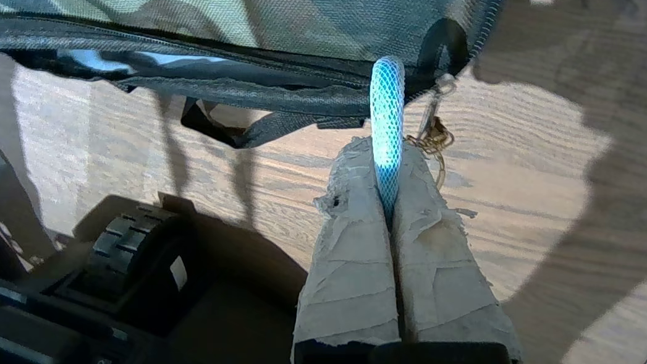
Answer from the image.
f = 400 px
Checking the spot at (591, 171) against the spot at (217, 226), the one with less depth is the spot at (591, 171).
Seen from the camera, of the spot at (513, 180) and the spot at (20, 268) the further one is the spot at (20, 268).
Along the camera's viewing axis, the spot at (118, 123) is 49.2 cm out.
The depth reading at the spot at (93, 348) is 38.7 cm.
